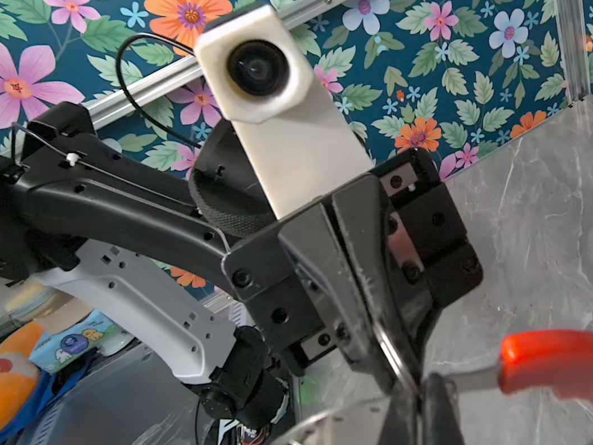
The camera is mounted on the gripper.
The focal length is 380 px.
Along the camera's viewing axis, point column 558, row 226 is 20 in out.
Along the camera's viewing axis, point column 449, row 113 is 29 in out.
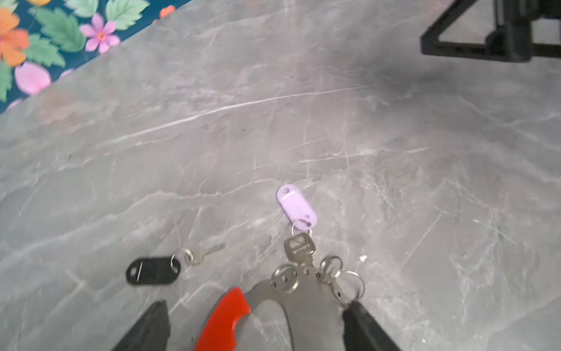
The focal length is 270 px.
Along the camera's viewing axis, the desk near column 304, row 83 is 14 in out.
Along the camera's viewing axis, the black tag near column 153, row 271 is 9 in out.
